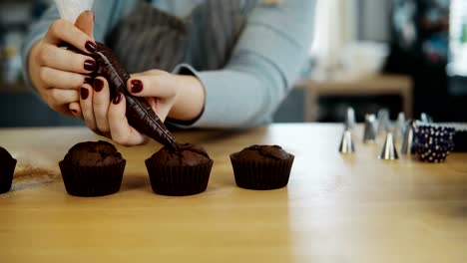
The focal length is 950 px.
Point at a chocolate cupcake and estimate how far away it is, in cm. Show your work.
Pixel: (180, 170)
Edges: (149, 174), (212, 165)
Span in the image = sqrt((212 - 149)^2 + (174 - 165)^2) = 64 px
True span: about 6.5 cm
Distance from the camera = focal length * true span / span in the image = 950 * 6.5 / 64 = 96.5 cm
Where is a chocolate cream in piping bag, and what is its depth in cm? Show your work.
Pixel: (133, 103)
Edges: (96, 43), (173, 148)
Span in the image = sqrt((173 - 96)^2 + (148 - 43)^2) = 130 px
True span: about 14.0 cm
Distance from the camera = focal length * true span / span in the image = 950 * 14.0 / 130 = 102.3 cm
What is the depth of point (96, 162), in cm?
97.7
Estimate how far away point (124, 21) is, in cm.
146.6
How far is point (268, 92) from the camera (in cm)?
132.2
